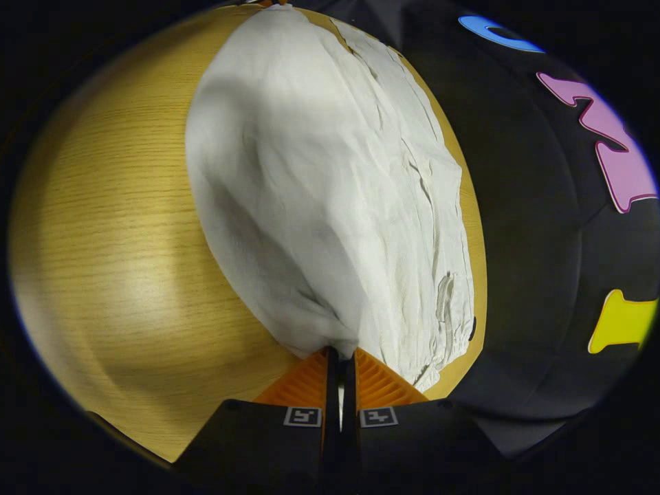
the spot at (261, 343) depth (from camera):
12.1 cm
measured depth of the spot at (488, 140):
36.0 cm
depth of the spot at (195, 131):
10.0 cm
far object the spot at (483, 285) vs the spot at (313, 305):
the spot at (483, 285)
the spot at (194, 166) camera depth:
10.4 cm
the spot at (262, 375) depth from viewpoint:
11.6 cm
